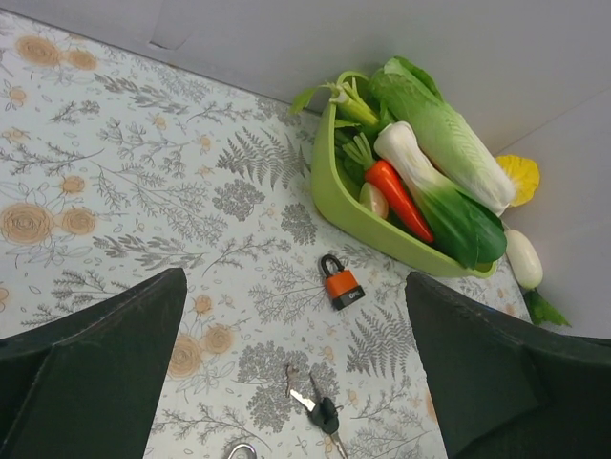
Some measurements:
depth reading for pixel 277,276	0.454m
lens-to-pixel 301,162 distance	0.561m
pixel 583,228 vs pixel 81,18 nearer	pixel 81,18
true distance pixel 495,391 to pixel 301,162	0.501m
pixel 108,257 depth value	0.355m
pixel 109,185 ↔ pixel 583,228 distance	0.847m
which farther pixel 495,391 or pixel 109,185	pixel 109,185
